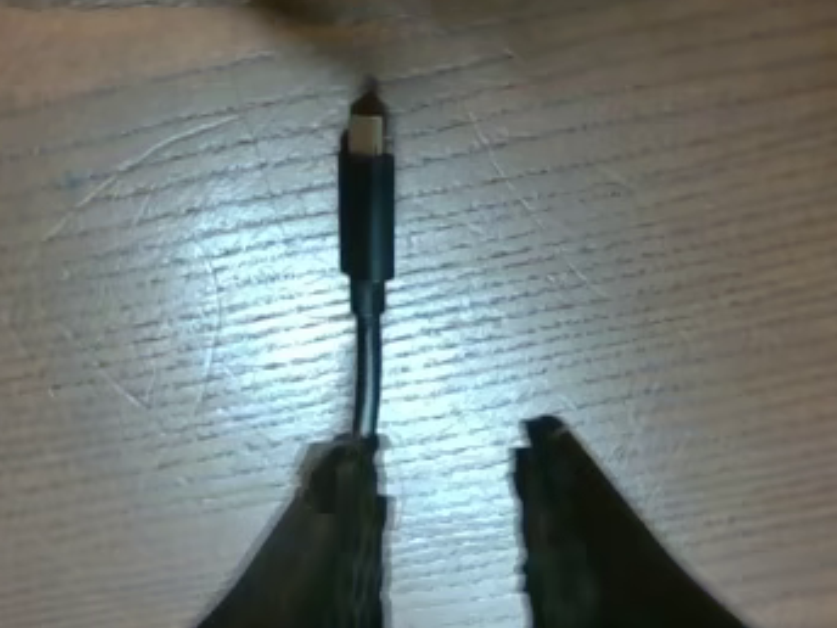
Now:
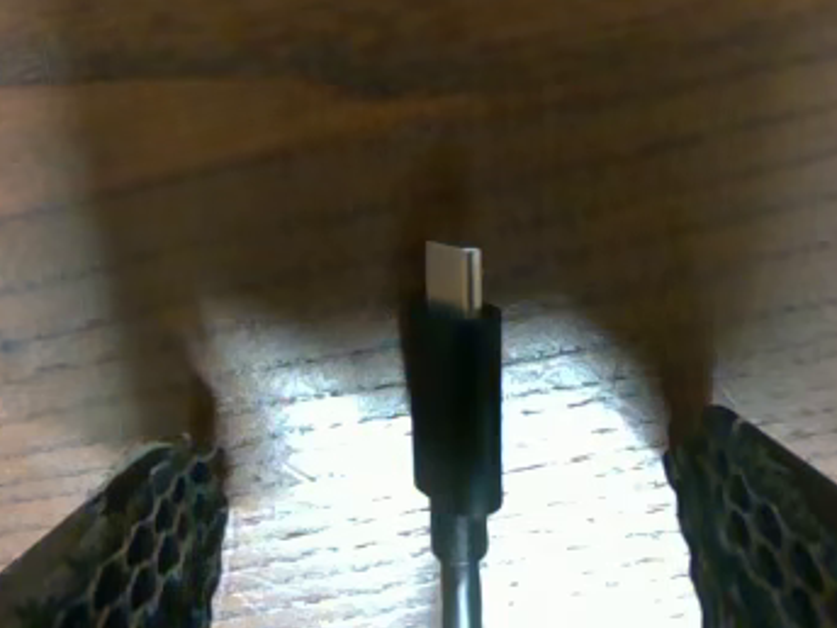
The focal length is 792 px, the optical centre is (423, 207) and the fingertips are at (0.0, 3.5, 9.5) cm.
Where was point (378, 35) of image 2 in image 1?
out of view
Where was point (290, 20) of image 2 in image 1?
out of view
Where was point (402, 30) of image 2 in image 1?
out of view
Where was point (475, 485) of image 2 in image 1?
[374, 260]
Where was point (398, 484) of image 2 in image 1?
[329, 282]
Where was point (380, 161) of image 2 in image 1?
[324, 64]
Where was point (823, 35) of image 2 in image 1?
out of view
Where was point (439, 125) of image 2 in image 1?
[360, 41]
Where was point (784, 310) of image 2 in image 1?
[572, 166]
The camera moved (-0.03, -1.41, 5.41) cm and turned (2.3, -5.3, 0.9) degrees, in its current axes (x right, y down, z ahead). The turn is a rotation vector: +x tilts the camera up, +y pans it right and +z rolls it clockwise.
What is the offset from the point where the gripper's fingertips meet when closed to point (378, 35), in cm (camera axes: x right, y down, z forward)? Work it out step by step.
Match in image 1: out of view, so can't triangulate
Estimated depth: about 8.1 cm
Right of the camera = (x - centre x) * depth / focal length = (378 - 423) * 8.1 / 792 = -0.5 cm
Down from the camera = (y - centre y) * depth / focal length = (35 - 207) * 8.1 / 792 = -1.8 cm
From the fingertips = (right, down, depth) - fingertips = (-0.5, -1.8, 8.1) - (0.0, 3.5, 9.5) = (-0.5, -5.3, -1.4) cm
Between the fingers? no
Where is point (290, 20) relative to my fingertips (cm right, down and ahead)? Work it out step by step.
Match in image 1: out of view, so can't triangulate
Estimated depth: about 8.1 cm
Right of the camera = (x - centre x) * depth / focal length = (290 - 423) * 8.1 / 792 = -1.4 cm
Down from the camera = (y - centre y) * depth / focal length = (20 - 207) * 8.1 / 792 = -1.9 cm
From the fingertips = (right, down, depth) - fingertips = (-1.4, -1.9, 8.1) - (0.0, 3.5, 9.5) = (-1.4, -5.4, -1.4) cm
Between the fingers? no
